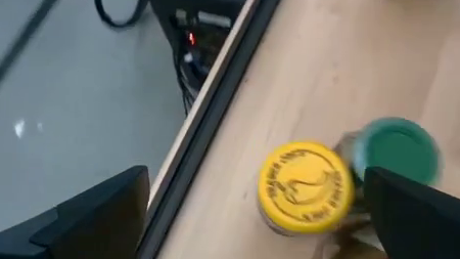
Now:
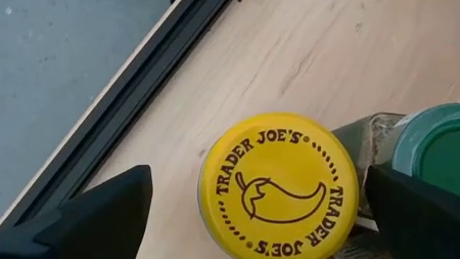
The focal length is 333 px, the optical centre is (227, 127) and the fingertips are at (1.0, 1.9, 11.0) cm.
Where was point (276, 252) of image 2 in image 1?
[315, 218]
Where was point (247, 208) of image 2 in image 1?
[290, 200]
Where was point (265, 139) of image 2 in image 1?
[287, 160]
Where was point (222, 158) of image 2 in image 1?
[266, 177]
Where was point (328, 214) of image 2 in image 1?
[336, 188]
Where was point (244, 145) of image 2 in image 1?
[276, 167]
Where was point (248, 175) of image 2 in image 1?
[284, 182]
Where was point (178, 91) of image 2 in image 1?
[218, 155]
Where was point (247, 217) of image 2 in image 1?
[292, 205]
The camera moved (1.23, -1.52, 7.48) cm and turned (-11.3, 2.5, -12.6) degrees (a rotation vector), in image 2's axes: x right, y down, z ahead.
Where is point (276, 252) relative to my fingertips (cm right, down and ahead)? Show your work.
In image 1: (315, 218)
Lens distortion: small
Corrected for the turn = (315, 218) rotated by (11.3, -2.5, 12.6) degrees = (283, 165)
Disparity in y = 165 − 252 = -87 px
Pixels from centre = 165 − 127 = 38 px
Depth = (focal length × move down − pixels from centre × move ahead) / disparity = (333 × (-1.52) − 38 × 7.48) / (-87) = (-506.16 − 284.24) / (-87) = -790.4 / (-87) = 9.1 cm
Right of the camera = (x − centre x) × depth / focal length = (276 − 227) × 9.1 / 333 = 1.3 cm
Down from the camera = (y − centre y) × depth / focal length = (252 − 127) × 9.1 / 333 = 3.4 cm
From the fingertips = (right, down, depth) − fingertips = (1.3, 3.4, 9.1) − (1.0, 1.9, 11.0) = (0.3, 1.5, -1.9) cm
Between the fingers? yes
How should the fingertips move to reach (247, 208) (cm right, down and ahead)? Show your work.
In image 1: (290, 200)
Lens distortion: small
Corrected for the turn = (290, 200) rotated by (11.3, -2.5, 12.6) degrees = (264, 143)
Disparity in y = 143 − 208 = -65 px
Pixels from centre = 143 − 127 = 16 px
Depth = (focal length × move down − pixels from centre × move ahead) / disparity = (333 × (-1.52) − 16 × 7.48) / (-65) = (-506.16 − 119.68) / (-65) = -625.84 / (-65) = 9.6 cm
Right of the camera = (x − centre x) × depth / focal length = (247 − 227) × 9.6 / 333 = 0.6 cm
Down from the camera = (y − centre y) × depth / focal length = (208 − 127) × 9.6 / 333 = 2.3 cm
From the fingertips = (right, down, depth) − fingertips = (0.6, 2.3, 9.6) − (1.0, 1.9, 11.0) = (-0.4, 0.4, -1.4) cm
Between the fingers? yes
